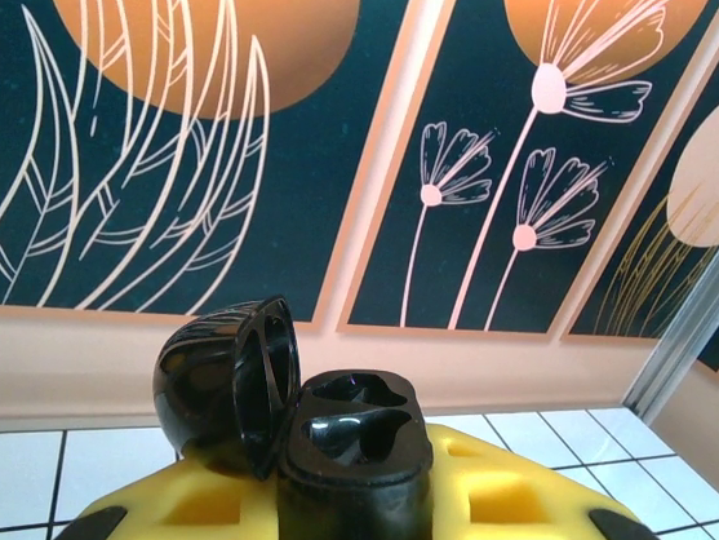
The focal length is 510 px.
The spot at column 296, row 147 and the charging case at column 355, row 450 differ in depth, and the closer of them is the charging case at column 355, row 450.
The spot at column 61, row 135 sits 39 cm from the camera.
The camera sees the spot at column 480, row 151 at a depth of 53 cm.
The estimated depth of the spot at column 167, row 311 from the camera is 49 cm.
The range from the camera to the spot at column 701, row 437 is 79 cm.
The camera is separated from the spot at column 698, row 195 by 69 cm.
